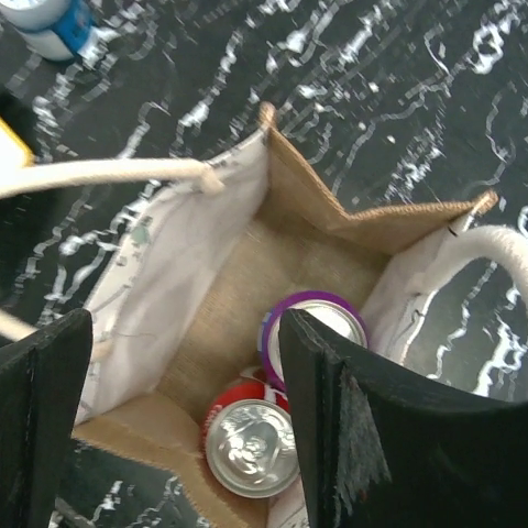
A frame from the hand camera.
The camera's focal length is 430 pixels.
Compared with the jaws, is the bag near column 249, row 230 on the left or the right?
right
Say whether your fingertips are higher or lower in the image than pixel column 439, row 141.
lower
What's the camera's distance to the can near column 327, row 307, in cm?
24.5
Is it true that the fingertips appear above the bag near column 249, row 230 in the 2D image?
no
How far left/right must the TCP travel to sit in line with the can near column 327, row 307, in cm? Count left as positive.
-7.5
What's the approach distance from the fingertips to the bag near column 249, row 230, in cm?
17.6
